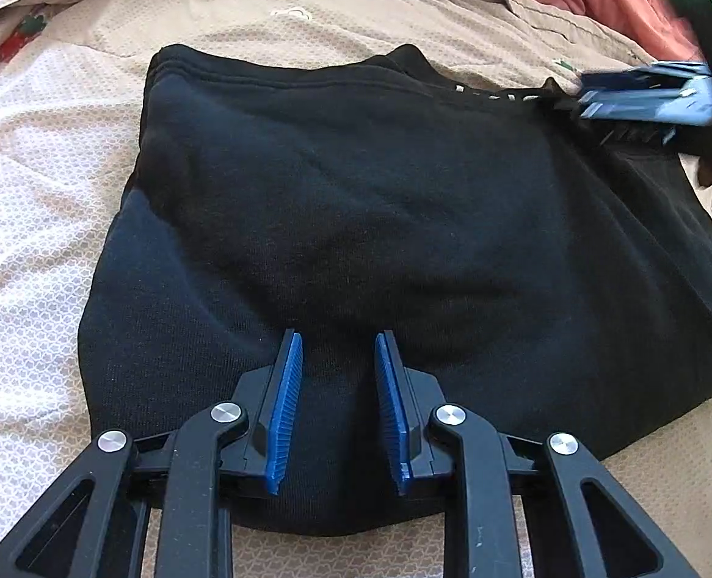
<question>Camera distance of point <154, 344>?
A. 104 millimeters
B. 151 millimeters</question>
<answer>A.</answer>
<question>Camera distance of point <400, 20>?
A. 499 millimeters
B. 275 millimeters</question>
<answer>B.</answer>
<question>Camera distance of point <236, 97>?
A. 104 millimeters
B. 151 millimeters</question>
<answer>B.</answer>
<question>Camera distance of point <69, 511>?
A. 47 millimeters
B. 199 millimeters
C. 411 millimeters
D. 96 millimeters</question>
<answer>A.</answer>
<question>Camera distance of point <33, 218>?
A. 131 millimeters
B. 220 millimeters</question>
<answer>A.</answer>
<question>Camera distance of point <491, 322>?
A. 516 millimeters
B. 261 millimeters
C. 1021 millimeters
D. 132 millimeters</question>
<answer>D.</answer>
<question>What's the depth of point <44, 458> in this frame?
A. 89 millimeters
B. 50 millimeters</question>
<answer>A.</answer>
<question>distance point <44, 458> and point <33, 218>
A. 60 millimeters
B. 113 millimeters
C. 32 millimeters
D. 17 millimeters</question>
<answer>B.</answer>
